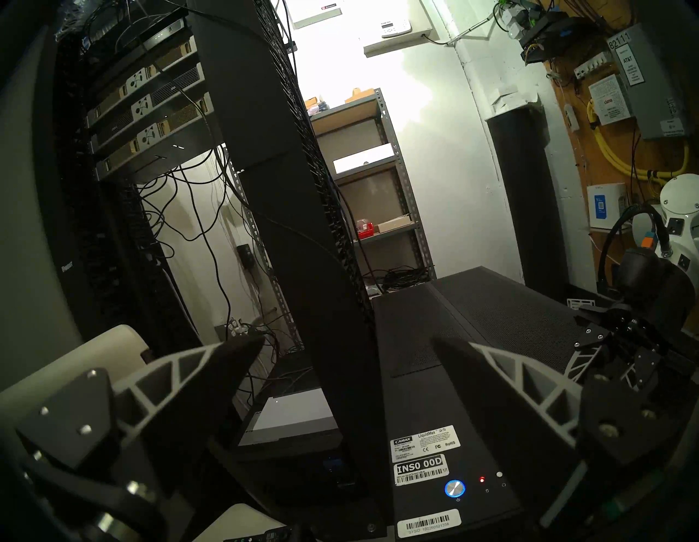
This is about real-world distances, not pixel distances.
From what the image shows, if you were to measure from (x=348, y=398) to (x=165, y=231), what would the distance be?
1.044m

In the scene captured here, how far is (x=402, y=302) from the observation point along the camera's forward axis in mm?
670

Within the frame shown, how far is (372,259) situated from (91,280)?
4.875 feet

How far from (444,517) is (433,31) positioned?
2.255m

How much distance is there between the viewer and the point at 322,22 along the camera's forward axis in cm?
153.1

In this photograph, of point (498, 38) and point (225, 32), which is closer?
point (225, 32)

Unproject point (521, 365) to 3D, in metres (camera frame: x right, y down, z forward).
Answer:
(0.052, 0.028, 0.073)

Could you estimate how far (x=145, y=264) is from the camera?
807mm

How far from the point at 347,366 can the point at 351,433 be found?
7.70 inches

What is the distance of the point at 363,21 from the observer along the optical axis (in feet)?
4.772

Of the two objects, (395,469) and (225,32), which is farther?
(225,32)

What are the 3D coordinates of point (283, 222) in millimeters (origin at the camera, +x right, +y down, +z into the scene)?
(-125, -91, 512)

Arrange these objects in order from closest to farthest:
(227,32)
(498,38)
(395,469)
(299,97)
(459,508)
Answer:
(459,508) < (395,469) < (227,32) < (299,97) < (498,38)

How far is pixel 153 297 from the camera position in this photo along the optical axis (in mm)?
794

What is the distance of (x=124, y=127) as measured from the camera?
0.606 metres

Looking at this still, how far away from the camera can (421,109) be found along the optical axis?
5.309 feet

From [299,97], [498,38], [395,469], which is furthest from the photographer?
[498,38]

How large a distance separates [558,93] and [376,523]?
1921 millimetres

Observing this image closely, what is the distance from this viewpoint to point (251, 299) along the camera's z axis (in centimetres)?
175.3

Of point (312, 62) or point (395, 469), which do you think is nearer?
point (395, 469)

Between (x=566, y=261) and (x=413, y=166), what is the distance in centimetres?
114.6

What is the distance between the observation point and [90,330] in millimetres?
594

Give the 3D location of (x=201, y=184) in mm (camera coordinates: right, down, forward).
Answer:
(-844, -489, 1458)
